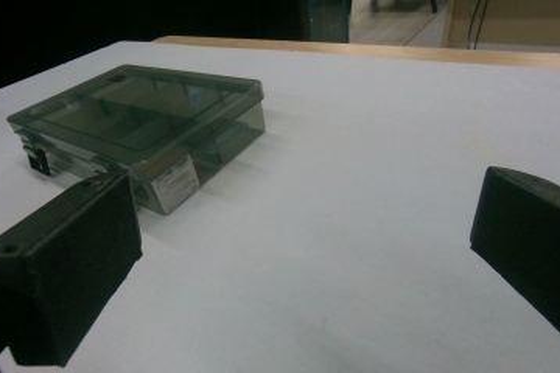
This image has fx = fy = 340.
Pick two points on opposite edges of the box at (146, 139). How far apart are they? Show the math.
Physical size ≈ 20.9 cm
Edges: (9, 123), (241, 150)
Size in pixels = √((241 − 9)² + (150 − 123)²) = 234 px
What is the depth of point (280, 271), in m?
0.188
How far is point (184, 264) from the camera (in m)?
0.201
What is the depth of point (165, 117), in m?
0.268
